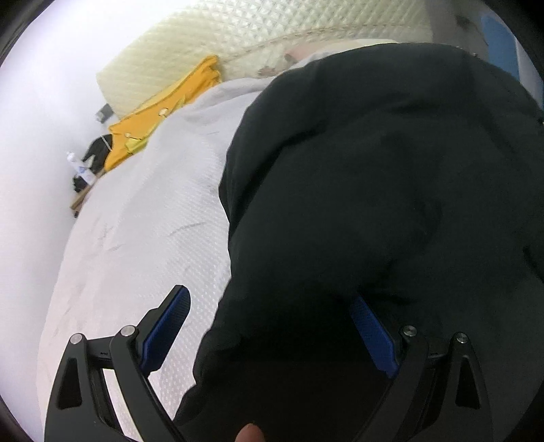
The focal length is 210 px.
| the spot at [145, 283] depth estimate (centimetres) | 24.1 |
| camera depth of the spot at [98, 286] (centimetres) | 28.4 |
| distance to the spot at [139, 254] minus distance to the spot at [134, 313] (centimetres) | 5.9 |
| the spot at [355, 283] distance to camera (centimetres) | 9.8 |
| the spot at [375, 326] to the spot at [363, 316] straight line (centimetres) | 1.2 |
| the spot at [375, 326] depth (from camera) (centimetres) | 7.7 |
| real distance the spot at [355, 283] to the spot at [134, 313] (centimetres) | 26.3 |
